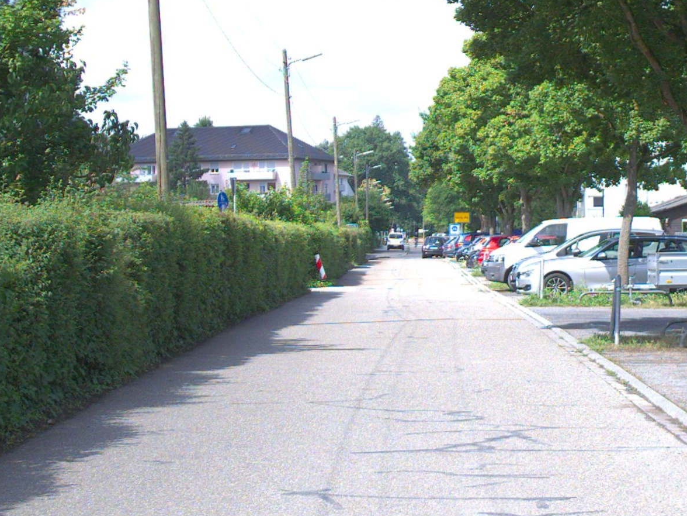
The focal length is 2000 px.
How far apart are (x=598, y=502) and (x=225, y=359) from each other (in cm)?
1184

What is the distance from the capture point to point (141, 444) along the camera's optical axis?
13953mm

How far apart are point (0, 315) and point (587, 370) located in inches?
355

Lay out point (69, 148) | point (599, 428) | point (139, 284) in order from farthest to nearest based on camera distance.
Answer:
point (69, 148) > point (139, 284) > point (599, 428)

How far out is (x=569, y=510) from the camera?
1080cm

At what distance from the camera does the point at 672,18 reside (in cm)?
2566

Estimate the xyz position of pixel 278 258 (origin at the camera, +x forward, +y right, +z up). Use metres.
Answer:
(36.81, -1.18, 0.00)

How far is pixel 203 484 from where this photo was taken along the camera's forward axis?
11897 millimetres

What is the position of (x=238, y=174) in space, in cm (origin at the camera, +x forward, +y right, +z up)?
(5731, -302, 238)

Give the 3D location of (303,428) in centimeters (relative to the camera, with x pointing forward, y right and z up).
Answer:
(1507, -30, -127)

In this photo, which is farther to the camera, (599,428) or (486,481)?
(599,428)

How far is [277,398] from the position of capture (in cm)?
1774

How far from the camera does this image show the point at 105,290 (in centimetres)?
1797

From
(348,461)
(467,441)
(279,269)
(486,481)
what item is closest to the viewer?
(486,481)

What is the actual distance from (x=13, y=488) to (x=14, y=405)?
8.16ft

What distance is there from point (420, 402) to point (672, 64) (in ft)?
30.5

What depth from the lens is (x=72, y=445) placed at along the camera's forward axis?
13917mm

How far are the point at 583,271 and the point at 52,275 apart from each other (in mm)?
27844

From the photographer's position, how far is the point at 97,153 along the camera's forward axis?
75.2ft

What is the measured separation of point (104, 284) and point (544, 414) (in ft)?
14.1

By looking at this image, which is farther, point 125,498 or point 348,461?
point 348,461

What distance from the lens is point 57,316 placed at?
15.8 m

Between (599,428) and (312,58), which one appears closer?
(599,428)
